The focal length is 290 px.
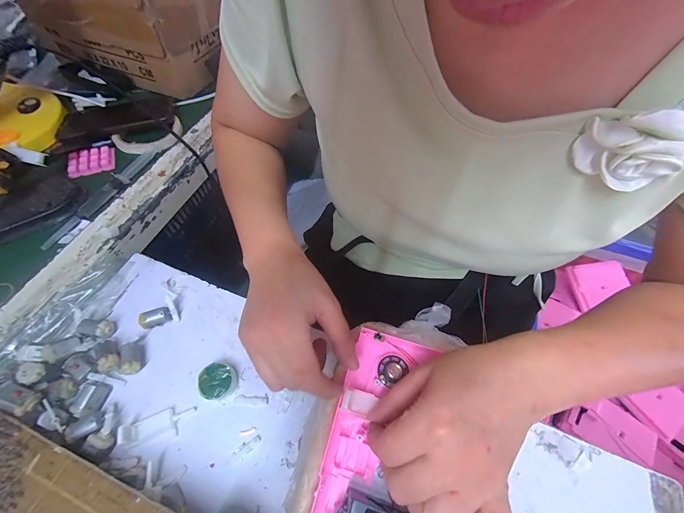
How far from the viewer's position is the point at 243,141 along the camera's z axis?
1.105 feet

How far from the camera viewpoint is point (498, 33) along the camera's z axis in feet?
0.552

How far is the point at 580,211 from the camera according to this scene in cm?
21.0

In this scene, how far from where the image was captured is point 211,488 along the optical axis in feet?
0.804

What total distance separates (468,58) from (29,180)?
55.9 centimetres

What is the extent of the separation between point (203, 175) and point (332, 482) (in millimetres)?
433

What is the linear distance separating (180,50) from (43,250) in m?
0.355

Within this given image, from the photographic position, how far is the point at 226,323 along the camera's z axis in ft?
1.046

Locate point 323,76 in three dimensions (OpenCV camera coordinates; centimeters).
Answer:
(-1.3, -13.1, 21.2)

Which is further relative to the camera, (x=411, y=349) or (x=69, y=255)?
(x=69, y=255)

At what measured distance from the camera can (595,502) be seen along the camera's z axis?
0.250 meters

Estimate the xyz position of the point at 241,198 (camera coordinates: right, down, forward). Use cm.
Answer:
(-10.2, -5.9, 29.6)

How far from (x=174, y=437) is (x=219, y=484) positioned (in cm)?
5.8

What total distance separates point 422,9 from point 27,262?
1.546 ft

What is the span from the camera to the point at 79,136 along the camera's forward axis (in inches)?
17.46

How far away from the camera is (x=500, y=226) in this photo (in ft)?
0.747

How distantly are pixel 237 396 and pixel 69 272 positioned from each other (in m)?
0.240

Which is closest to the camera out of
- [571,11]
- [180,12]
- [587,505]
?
[571,11]

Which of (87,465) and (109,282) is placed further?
(109,282)

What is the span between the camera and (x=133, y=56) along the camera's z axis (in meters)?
0.473

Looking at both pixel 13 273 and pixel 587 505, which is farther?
pixel 13 273

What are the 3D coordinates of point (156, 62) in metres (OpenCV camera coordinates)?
(-0.293, -0.308, 0.462)

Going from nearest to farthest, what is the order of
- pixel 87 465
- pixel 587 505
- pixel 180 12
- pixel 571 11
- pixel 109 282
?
pixel 571 11
pixel 87 465
pixel 587 505
pixel 109 282
pixel 180 12
